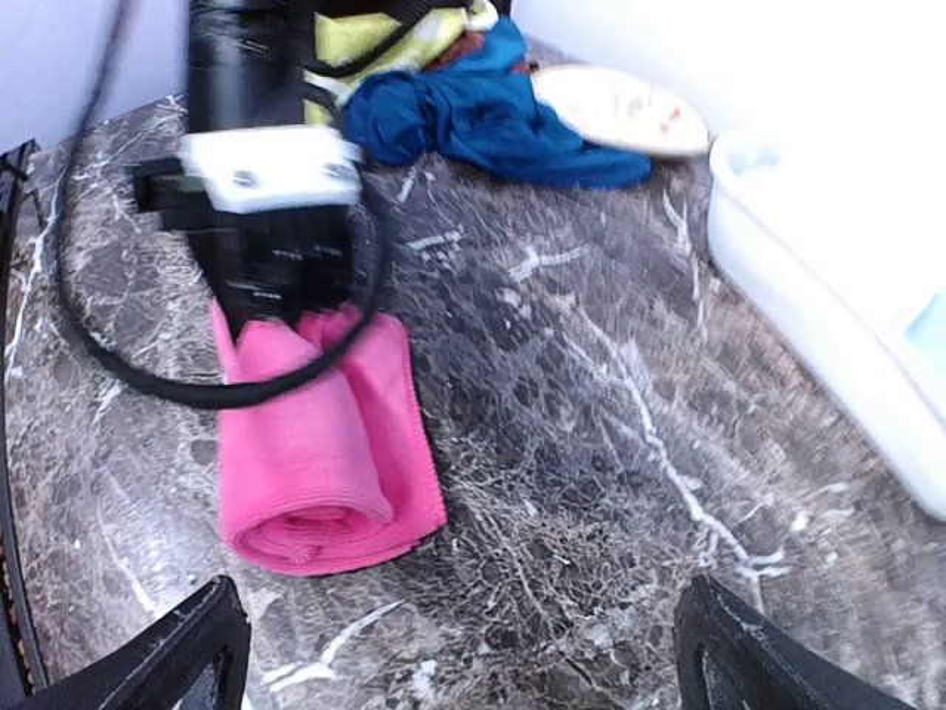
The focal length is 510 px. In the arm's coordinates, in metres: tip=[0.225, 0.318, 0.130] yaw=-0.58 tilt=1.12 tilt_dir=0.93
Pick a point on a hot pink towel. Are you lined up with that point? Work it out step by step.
Hot pink towel: at (330, 488)
Spot straight below the gripper: (431, 656)
Error right in the image: about -0.038 m
Error up in the image: about 0.048 m
Image right, in the arm's axes = (cos(yaw), sin(yaw)) = (cos(-0.58), sin(-0.58)) = (0.836, -0.548)
Image up, in the arm's axes = (-sin(yaw), cos(yaw)) = (0.548, 0.836)
Move = error right * image right + error up * image up = -0.038 * (0.836, -0.548) + 0.048 * (0.548, 0.836) = (-0.005, 0.061) m
Target = tip + move = (0.225, 0.318) + (-0.005, 0.061) = (0.220, 0.379) m
Length of the move = sqrt((-0.005)^2 + 0.061^2) = 0.061 m
Lined up (within 0.02 m)? 0.061 >= 0.02, so no
